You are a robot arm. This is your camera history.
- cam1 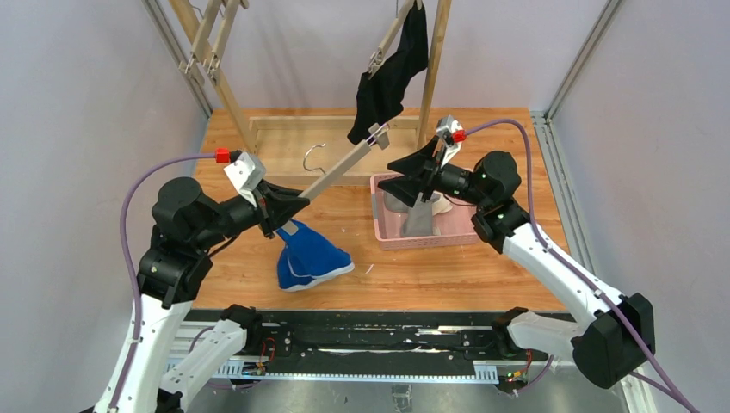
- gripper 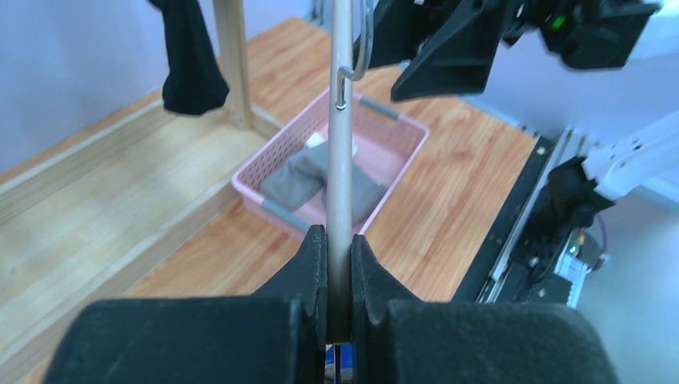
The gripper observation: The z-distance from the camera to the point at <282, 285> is 9 cm.
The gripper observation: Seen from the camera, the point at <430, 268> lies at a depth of 55 cm.
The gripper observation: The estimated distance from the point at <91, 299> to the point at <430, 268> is 47 cm.
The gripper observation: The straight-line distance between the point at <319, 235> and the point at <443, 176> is 58 cm.
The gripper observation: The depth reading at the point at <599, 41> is 30 cm.
